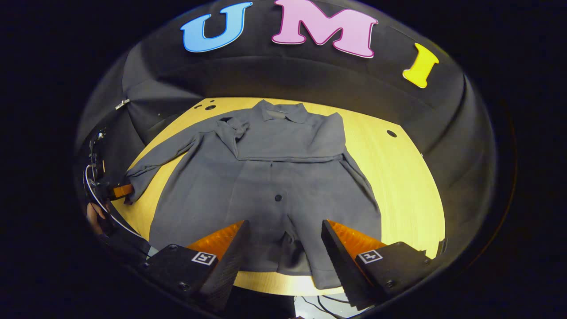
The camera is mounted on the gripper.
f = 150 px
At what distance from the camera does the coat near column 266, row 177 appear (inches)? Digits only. 11.8
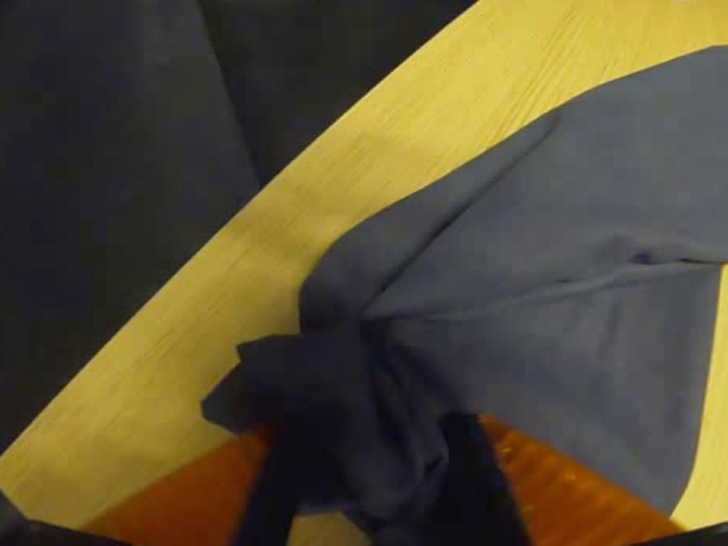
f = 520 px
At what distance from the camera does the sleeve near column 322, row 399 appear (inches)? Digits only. 6.0
